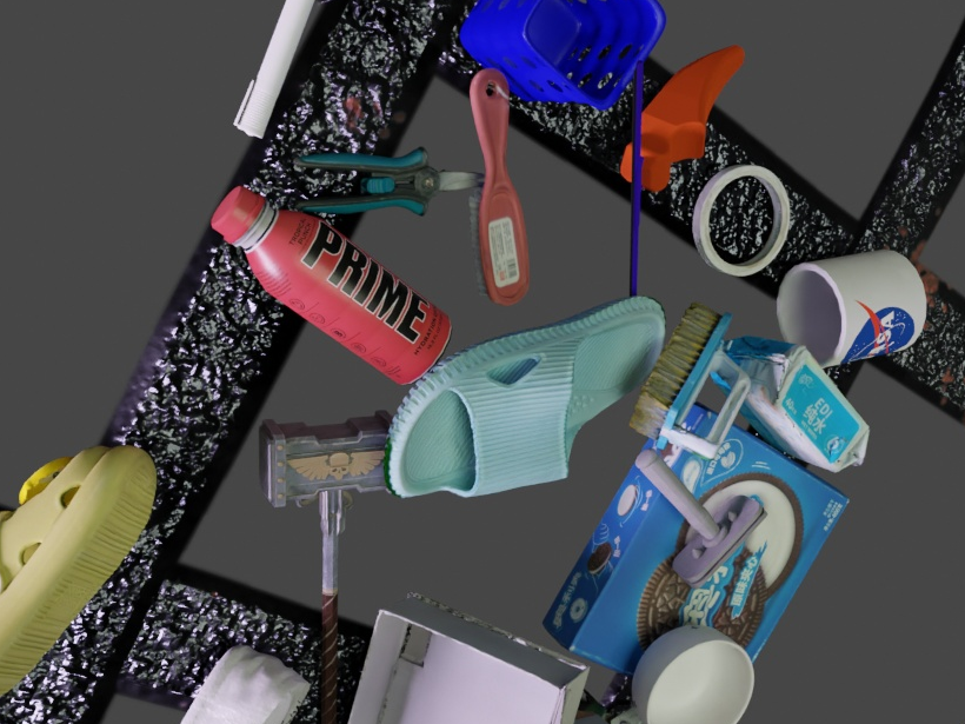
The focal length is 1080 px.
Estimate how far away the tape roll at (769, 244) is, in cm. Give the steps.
Opposite edges: (741, 164), (741, 277)
Real size across the view ≈ 9.5 cm
Apparent size = 277 - 164 = 113 px
Depth = focal length · real size / apparent size = 1080 · 9.5 / 113 = 90.8 cm
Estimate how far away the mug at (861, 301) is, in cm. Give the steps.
Opposite edges: (776, 308), (926, 308)
Real size across the view ≈ 13.3 cm
Apparent size = 926 - 776 = 150 px
Depth = focal length · real size / apparent size = 1080 · 13.3 / 150 = 95.8 cm
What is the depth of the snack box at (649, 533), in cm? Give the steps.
Opposite edges: (753, 434), (614, 672)
Real size across the view ≈ 24.5 cm
Apparent size = √((753 - 614)² + (672 - 434)²) = 276 px
Depth = focal length · real size / apparent size = 1080 · 24.5 / 276 = 95.9 cm
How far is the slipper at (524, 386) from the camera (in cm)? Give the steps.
Opposite edges: (385, 444), (657, 359)
Real size across the view ≈ 21.5 cm
Apparent size = √((657 - 385)² + (444 - 359)²) = 285 px
Depth = focal length · real size / apparent size = 1080 · 21.5 / 285 = 81.5 cm
